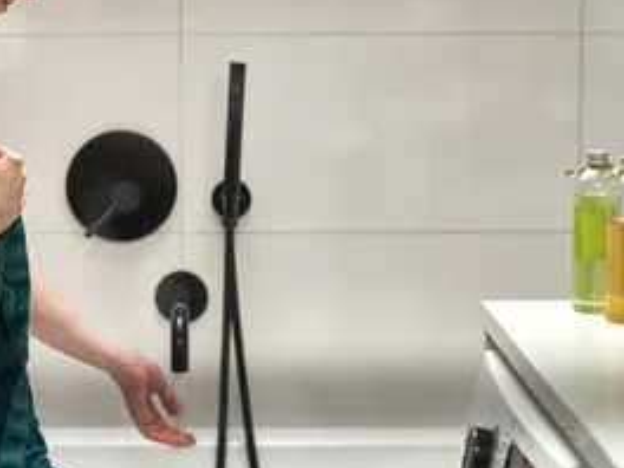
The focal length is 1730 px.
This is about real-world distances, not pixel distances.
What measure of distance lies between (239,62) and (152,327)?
0.37 m

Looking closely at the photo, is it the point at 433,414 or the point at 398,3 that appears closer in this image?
the point at 433,414

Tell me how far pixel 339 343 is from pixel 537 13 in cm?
47

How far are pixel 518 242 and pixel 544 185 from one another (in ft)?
0.22

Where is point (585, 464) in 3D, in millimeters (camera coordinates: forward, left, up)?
(1331, -207, -175)

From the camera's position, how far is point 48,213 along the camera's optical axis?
1.44 m

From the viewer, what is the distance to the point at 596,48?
189 centimetres

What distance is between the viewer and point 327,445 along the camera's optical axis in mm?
1535

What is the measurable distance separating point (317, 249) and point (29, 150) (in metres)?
0.42

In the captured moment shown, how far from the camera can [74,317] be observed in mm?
1446

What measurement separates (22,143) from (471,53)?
65cm

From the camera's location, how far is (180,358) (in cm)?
159

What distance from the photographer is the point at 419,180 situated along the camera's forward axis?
1.83m

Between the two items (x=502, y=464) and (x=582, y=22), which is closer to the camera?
(x=502, y=464)

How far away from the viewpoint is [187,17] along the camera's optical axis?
1768 mm

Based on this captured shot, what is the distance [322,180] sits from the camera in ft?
5.95

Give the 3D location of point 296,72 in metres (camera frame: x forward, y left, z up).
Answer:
(1.87, 0.02, 0.18)

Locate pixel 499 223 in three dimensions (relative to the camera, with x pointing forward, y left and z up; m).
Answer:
(1.83, -0.20, 0.01)

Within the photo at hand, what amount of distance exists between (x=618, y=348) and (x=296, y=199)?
387 millimetres

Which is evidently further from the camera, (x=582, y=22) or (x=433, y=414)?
(x=582, y=22)

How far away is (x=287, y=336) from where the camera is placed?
5.14 ft
